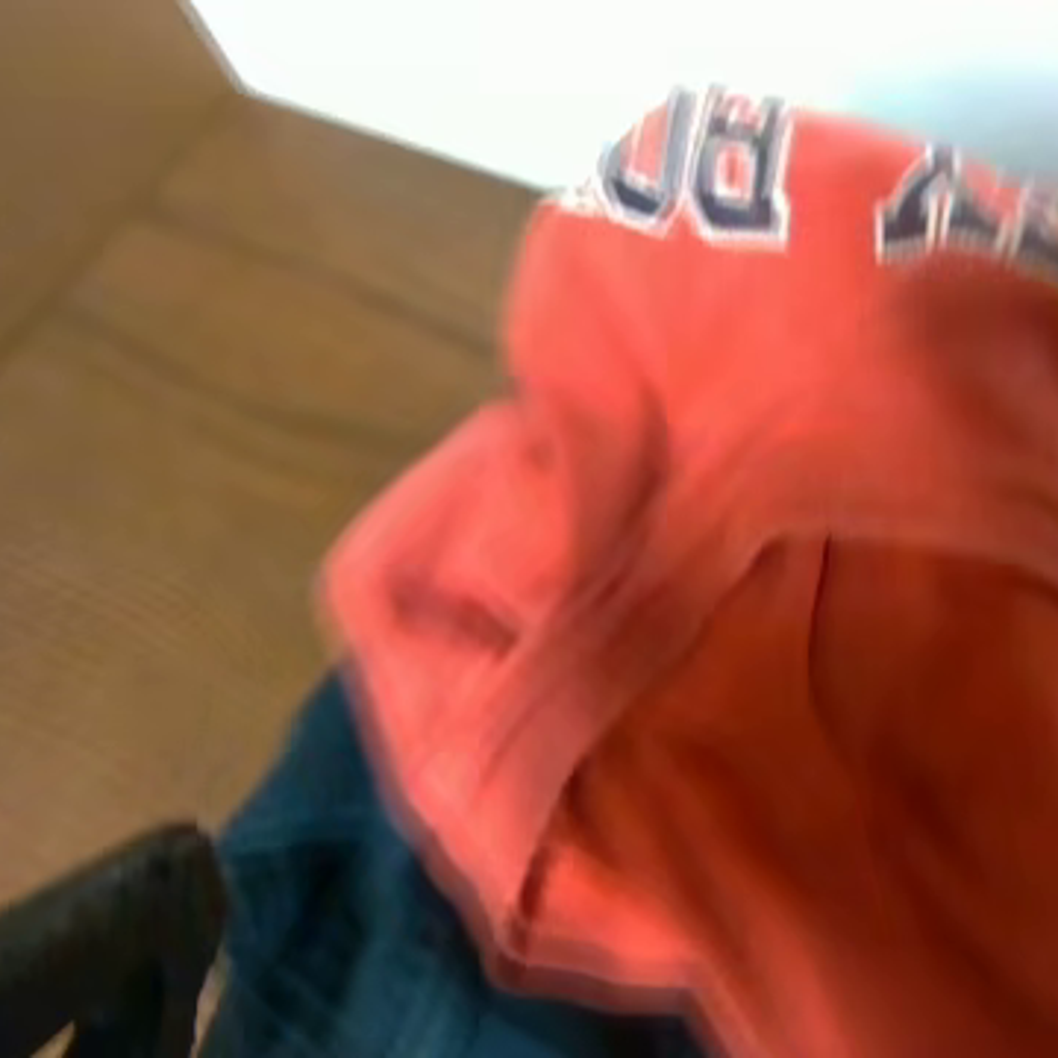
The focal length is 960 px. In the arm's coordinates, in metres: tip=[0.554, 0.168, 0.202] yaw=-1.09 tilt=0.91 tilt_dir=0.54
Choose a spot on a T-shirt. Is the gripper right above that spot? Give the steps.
T-shirt: at (997, 524)
Where the gripper would land: (703, 921)
Offset right in the image ≈ 0.052 m
Offset up in the image ≈ 0.061 m
Image right, in the arm's axes = (cos(yaw), sin(yaw)) = (cos(-1.09), sin(-1.09)) = (0.462, -0.887)
Image up, in the arm's axes = (-sin(yaw), cos(yaw)) = (0.887, 0.462)
Move = offset right × image right + offset up × image up = 0.052 × (0.462, -0.887) + 0.061 × (0.887, 0.462) = (0.078, -0.018) m
Goal = tip + move = (0.554, 0.168) + (0.078, -0.018) = (0.632, 0.150) m
Length of the move = √(0.078² + (-0.018)²) = 0.080 m
Lined up (within 0.02 m)? 0.080 ≥ 0.02, so no
